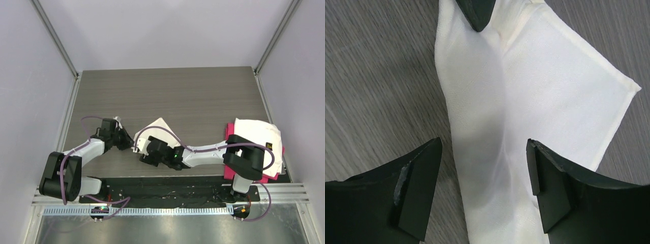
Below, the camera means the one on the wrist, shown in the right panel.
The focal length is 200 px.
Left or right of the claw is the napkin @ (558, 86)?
right

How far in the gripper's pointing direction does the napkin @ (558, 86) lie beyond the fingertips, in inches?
~3.0 inches

